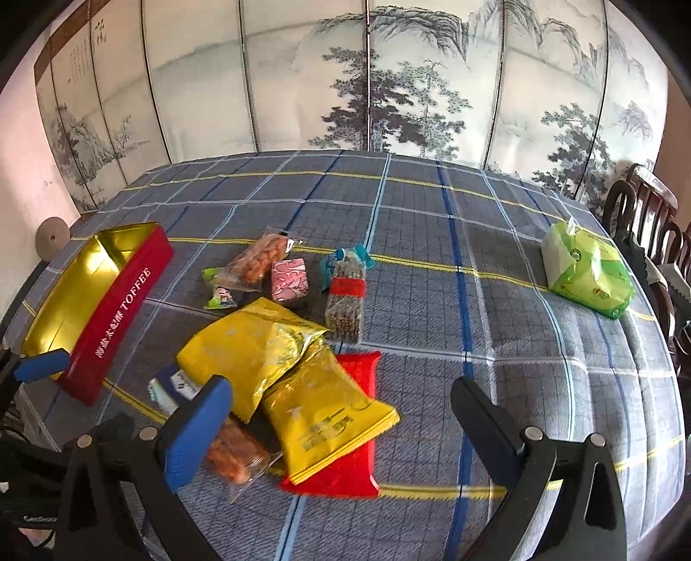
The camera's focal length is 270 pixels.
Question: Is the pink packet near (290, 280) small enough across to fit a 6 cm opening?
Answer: Yep

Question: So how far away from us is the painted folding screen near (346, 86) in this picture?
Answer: Approximately 72.4 cm

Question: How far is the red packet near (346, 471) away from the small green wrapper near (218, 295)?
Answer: Approximately 18.3 cm

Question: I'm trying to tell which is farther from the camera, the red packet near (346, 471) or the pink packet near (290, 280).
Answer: The pink packet

